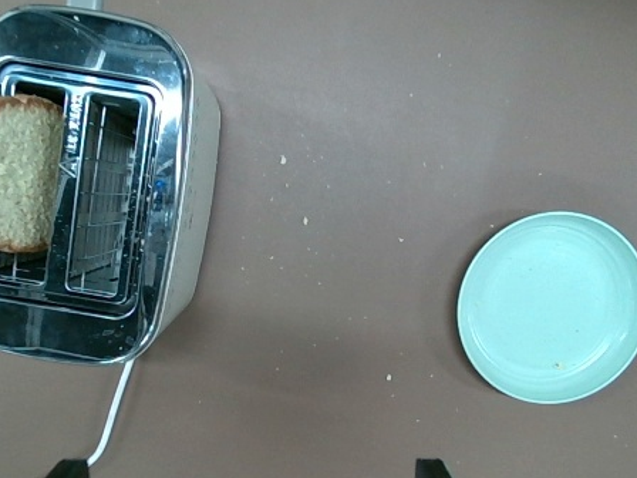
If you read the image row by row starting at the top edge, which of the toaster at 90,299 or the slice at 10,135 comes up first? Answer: the slice
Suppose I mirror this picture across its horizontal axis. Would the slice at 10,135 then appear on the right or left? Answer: left
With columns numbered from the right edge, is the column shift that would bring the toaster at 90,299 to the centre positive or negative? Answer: negative
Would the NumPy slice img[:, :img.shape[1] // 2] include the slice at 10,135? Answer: yes
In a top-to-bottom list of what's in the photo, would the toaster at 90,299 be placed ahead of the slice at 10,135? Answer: no
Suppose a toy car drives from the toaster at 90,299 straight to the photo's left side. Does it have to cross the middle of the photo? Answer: no
